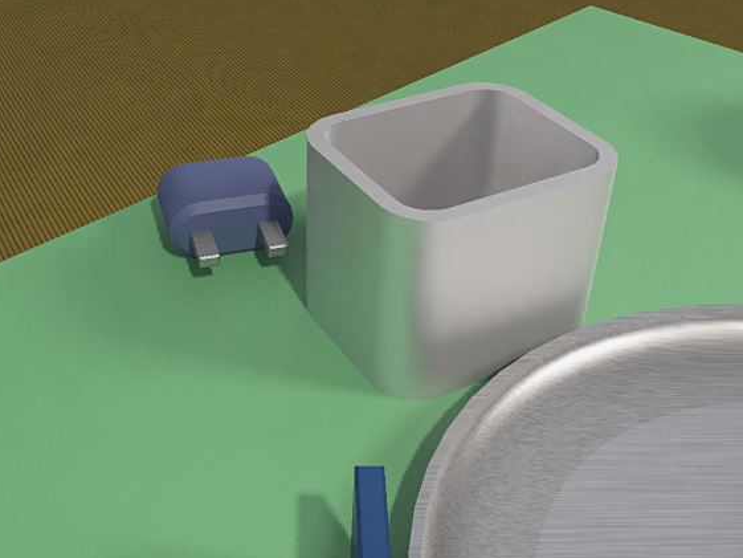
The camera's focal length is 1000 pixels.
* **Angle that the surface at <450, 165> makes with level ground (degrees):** 90
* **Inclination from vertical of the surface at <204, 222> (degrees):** 1
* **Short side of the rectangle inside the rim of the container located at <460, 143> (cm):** 5.3
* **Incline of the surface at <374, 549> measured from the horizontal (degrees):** 0
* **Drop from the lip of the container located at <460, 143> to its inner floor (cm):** 5.3
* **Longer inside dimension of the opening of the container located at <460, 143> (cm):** 6.3
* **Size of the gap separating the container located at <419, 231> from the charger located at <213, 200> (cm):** 1.0
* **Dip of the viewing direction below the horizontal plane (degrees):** 35
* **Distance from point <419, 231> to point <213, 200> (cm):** 9.6
